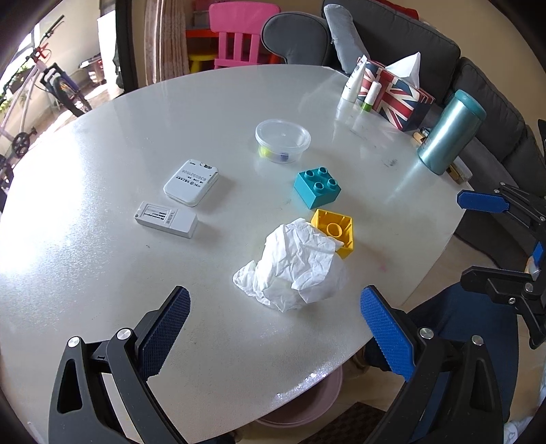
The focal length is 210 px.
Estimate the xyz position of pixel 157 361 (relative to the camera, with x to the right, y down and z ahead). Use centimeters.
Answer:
(-4.9, 5.4, 6.5)

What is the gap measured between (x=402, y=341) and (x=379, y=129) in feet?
1.20

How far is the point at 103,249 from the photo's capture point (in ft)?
0.46

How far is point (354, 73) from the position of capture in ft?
0.99

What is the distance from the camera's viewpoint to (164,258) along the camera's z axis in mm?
149

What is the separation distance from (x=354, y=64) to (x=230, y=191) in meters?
0.63

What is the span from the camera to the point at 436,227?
0.716ft

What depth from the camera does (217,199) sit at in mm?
184

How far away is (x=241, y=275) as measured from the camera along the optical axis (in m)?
0.15

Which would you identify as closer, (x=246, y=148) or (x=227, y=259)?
(x=227, y=259)

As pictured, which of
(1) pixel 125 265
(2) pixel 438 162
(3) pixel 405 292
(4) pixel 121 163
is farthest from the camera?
(2) pixel 438 162

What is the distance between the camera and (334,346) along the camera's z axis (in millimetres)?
137

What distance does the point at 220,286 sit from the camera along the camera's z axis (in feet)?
0.48

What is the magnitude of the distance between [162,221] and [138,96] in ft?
1.06

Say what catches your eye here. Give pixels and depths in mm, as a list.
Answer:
- crumpled tissue (293, 270): 130 mm
- yellow brick (336, 232): 164 mm
- table (102, 273): 131 mm

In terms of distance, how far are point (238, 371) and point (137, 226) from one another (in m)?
0.14

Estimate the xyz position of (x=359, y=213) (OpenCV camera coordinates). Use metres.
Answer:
(0.085, -0.019, 0.203)

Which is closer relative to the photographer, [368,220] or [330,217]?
[330,217]
